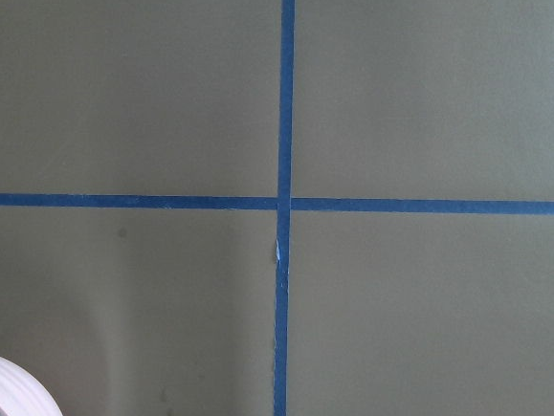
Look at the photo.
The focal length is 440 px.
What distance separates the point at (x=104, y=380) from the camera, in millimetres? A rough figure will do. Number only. 356
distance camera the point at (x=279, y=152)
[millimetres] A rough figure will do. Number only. 348
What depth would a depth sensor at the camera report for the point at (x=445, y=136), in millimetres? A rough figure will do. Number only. 343
